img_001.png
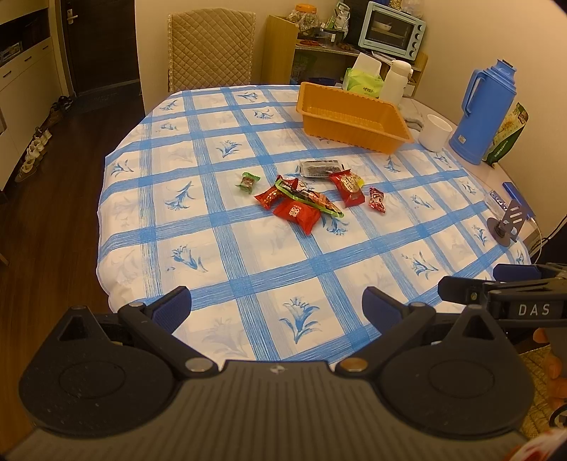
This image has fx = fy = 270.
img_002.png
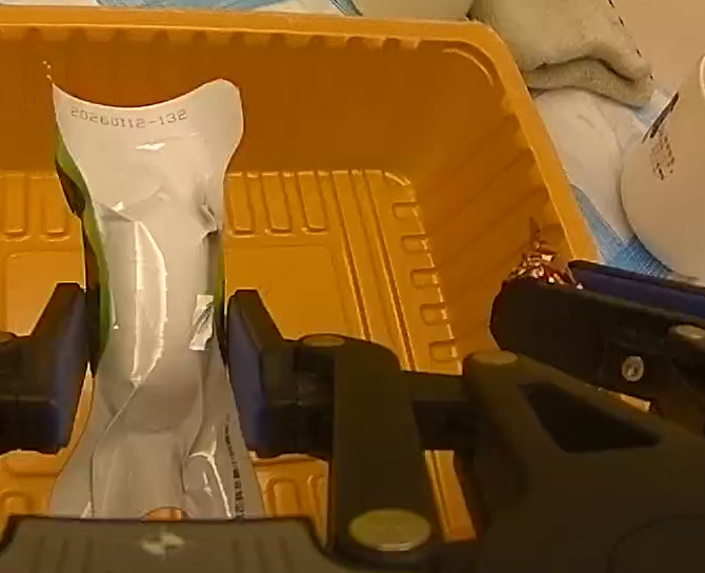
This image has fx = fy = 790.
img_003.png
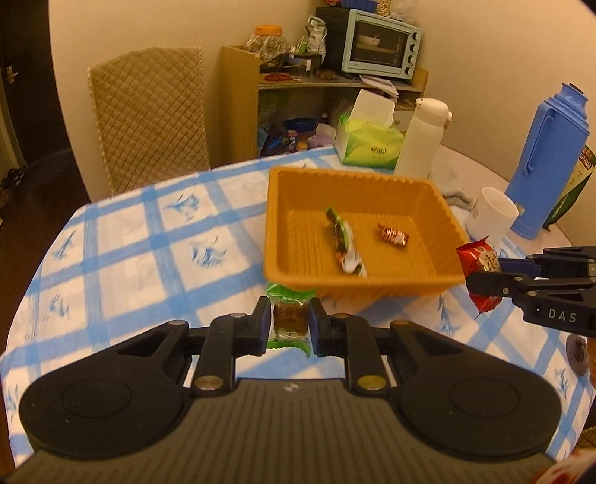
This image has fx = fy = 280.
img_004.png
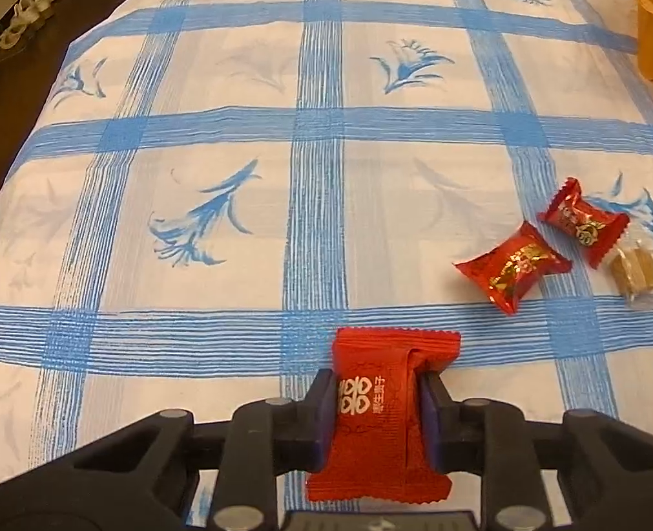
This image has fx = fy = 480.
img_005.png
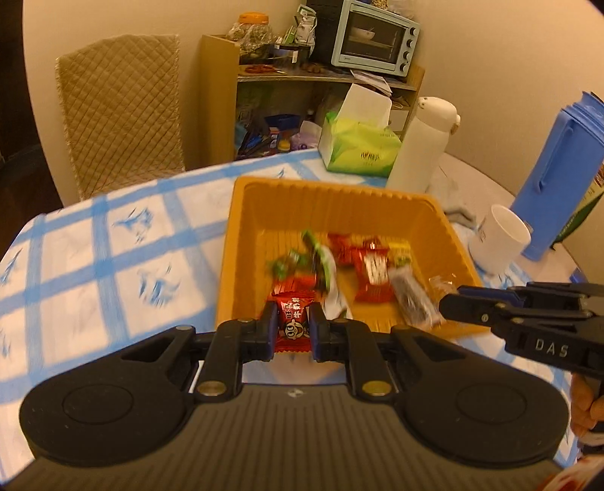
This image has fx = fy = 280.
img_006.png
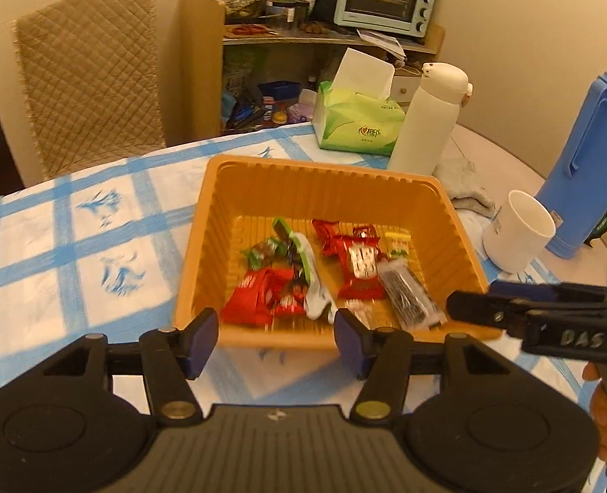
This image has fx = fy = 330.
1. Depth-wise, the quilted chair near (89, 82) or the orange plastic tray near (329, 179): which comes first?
The orange plastic tray.
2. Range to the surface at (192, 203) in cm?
About 37.9 cm.
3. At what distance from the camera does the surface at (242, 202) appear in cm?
About 36.7 cm.
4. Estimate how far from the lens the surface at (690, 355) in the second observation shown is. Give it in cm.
About 14.2 cm.
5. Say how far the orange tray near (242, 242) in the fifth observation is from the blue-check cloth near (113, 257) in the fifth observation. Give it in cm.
About 17.1 cm.
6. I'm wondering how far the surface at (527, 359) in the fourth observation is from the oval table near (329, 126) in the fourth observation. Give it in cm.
About 15.5 cm.
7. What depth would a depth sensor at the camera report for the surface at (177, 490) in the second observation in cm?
About 13.6 cm.
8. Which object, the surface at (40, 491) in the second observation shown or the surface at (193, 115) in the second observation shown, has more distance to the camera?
The surface at (40, 491) in the second observation shown.
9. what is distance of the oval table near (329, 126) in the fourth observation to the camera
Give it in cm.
About 25.0 cm.
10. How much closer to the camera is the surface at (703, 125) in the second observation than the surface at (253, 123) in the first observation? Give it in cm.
26.5 cm.
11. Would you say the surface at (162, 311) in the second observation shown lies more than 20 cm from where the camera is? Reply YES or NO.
NO.
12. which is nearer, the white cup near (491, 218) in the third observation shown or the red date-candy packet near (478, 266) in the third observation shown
The red date-candy packet.
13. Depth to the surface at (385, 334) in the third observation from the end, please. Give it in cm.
About 16.1 cm.
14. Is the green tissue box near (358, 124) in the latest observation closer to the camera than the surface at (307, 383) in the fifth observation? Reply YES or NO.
NO.
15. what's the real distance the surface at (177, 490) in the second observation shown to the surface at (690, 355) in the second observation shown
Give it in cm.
About 9.8 cm.
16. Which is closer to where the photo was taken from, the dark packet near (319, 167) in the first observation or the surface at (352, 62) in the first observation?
The dark packet near (319, 167) in the first observation.
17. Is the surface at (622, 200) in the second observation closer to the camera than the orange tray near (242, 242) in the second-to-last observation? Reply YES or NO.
NO.
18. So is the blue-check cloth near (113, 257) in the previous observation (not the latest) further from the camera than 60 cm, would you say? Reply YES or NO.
NO.
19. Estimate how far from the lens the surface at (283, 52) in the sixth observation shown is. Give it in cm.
About 118.9 cm.
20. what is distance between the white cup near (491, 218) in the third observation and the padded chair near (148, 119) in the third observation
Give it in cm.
About 106.6 cm.
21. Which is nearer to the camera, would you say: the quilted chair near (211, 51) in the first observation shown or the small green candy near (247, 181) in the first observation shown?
The small green candy.
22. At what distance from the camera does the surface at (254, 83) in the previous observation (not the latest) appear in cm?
About 111.6 cm.
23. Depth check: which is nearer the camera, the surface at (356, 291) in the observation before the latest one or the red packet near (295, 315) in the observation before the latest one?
The red packet near (295, 315) in the observation before the latest one.
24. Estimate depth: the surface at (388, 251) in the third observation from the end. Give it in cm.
About 21.2 cm.
